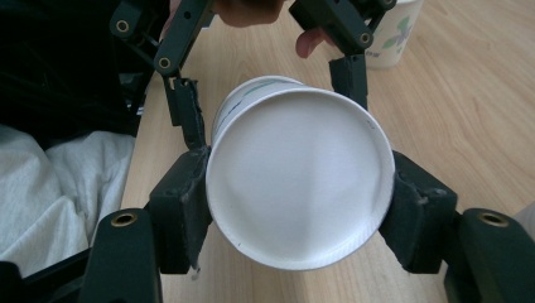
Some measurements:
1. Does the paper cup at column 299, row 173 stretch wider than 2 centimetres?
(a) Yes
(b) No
a
